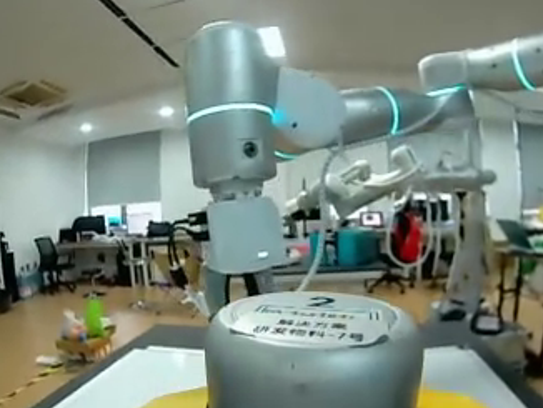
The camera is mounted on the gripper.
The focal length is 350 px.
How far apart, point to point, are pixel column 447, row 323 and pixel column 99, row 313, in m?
Best guess: 2.56m.

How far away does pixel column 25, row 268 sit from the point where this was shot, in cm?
431cm, roughly.

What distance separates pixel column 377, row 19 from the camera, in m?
Its depth is about 2.68m.

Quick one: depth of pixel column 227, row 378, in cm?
Somewhere near 7cm.

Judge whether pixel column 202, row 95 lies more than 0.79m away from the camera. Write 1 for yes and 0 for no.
0

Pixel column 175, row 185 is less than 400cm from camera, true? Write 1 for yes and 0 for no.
0

